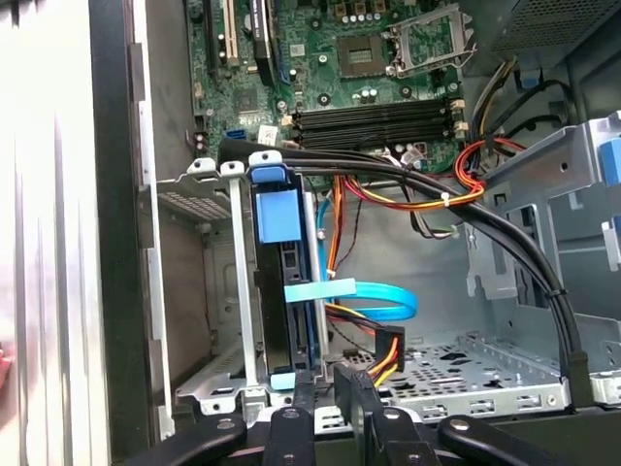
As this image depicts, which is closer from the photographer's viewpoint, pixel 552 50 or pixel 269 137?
pixel 269 137

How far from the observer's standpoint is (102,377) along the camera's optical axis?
0.348 meters

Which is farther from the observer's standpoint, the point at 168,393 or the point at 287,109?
the point at 287,109

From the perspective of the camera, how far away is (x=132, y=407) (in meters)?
0.176

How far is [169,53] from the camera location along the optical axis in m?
0.309

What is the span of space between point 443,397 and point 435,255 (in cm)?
19.1

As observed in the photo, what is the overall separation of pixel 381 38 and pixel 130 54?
0.242 meters

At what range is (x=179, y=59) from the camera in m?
0.335

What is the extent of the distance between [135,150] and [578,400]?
245 millimetres

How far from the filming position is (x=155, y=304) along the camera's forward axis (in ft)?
0.614

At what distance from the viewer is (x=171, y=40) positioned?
0.318 metres

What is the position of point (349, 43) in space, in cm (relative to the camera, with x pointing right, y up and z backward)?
(3.6, 18.0, -35.5)

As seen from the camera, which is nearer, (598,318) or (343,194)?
(598,318)

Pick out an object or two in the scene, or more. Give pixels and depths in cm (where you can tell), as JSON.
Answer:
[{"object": "metal cage", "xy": [248, 294], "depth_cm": 20.0}, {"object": "blue ribbon cable", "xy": [378, 296]}, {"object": "disk", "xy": [275, 325], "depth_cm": 19.9}, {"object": "board", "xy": [369, 58], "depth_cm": 35.4}]

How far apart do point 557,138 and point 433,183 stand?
0.262 feet

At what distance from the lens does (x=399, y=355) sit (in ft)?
0.651

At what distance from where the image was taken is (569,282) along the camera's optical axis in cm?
29.5

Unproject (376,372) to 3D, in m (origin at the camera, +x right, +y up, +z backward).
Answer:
(0.032, -0.065, -0.185)
